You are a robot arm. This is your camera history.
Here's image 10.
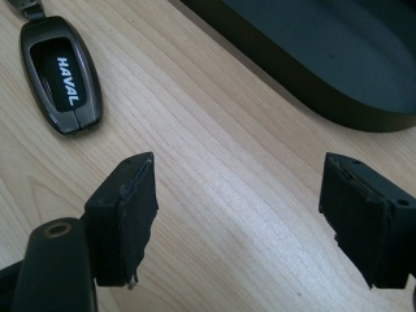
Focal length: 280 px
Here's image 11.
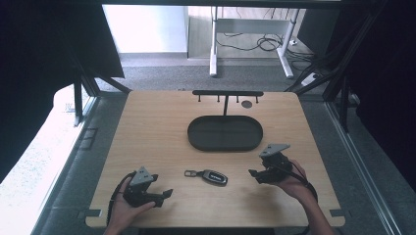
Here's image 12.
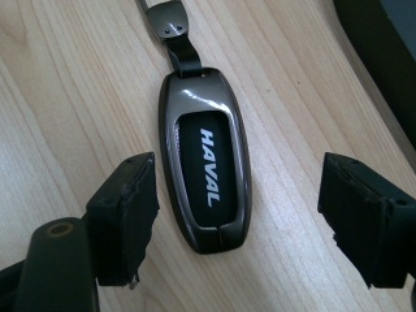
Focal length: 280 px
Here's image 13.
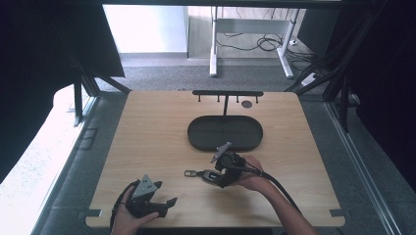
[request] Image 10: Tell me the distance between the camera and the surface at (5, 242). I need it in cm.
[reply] The distance from the camera to the surface at (5, 242) comes out to 16.0 cm.
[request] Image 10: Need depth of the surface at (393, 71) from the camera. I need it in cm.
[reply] The distance from the camera to the surface at (393, 71) comes out to 21.8 cm.
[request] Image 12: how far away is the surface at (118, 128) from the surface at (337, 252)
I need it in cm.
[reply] The 3D distance between the surface at (337, 252) and the surface at (118, 128) comes to 13.3 cm.
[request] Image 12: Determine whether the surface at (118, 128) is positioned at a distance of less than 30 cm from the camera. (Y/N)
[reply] Y
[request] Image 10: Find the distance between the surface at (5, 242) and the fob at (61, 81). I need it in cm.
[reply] The direct distance between the surface at (5, 242) and the fob at (61, 81) works out to 10.0 cm.
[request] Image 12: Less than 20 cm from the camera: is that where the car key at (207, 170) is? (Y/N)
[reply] Y
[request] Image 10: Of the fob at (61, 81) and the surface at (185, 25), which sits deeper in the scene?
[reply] Of the fob at (61, 81) and the surface at (185, 25), the one sitting further away is the surface at (185, 25).
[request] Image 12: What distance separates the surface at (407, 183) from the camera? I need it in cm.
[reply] The estimated depth of the surface at (407, 183) from the camera is 15.7 cm.
